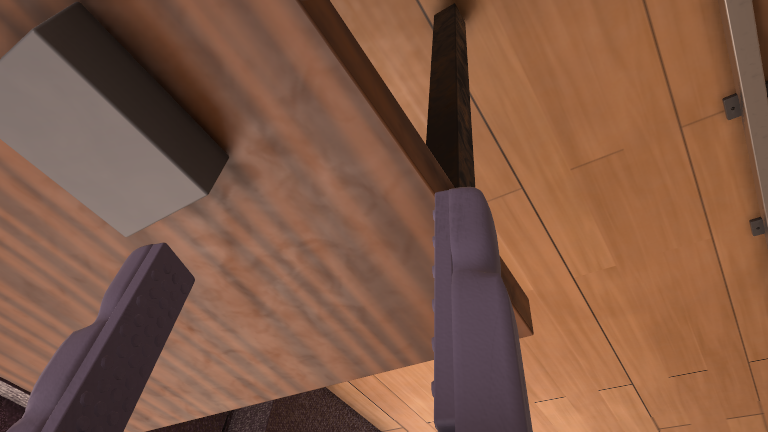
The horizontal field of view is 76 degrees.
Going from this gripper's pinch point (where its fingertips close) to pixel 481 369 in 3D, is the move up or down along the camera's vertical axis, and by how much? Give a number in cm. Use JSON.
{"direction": "down", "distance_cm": 2.3}

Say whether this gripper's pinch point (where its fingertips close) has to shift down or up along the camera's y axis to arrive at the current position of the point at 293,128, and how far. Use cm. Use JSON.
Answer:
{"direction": "up", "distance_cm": 6.1}

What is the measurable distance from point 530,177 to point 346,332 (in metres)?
0.94

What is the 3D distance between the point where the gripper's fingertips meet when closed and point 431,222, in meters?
0.27

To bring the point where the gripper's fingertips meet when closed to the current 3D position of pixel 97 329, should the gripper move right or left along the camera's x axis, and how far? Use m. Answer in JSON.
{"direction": "left", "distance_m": 0.078}

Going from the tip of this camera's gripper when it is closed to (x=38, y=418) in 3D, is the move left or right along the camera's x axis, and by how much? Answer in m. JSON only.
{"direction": "left", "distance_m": 0.081}

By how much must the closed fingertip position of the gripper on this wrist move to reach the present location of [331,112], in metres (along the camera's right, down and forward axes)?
(-0.048, -0.069, 0.212)

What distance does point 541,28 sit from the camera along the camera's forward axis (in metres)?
1.04

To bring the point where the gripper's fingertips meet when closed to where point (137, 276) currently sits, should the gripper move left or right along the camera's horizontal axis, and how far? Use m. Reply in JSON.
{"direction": "left", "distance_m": 0.075}

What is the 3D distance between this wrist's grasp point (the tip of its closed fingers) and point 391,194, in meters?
0.26

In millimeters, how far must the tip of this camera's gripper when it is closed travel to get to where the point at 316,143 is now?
243

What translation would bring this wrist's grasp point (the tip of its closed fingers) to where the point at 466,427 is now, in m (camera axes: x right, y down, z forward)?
(-0.002, 0.030, -0.048)

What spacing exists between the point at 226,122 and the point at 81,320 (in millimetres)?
340

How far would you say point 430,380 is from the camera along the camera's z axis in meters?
2.04

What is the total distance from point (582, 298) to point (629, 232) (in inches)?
12.12

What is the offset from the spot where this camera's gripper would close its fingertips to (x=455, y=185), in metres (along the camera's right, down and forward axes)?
(0.071, -0.036, 0.462)

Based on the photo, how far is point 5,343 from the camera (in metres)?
0.58

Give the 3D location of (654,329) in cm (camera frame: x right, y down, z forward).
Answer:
(91.8, 38.5, 167.5)

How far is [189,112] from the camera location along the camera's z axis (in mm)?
341

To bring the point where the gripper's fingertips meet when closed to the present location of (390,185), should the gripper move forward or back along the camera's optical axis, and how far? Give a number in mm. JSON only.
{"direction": "forward", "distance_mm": 249}
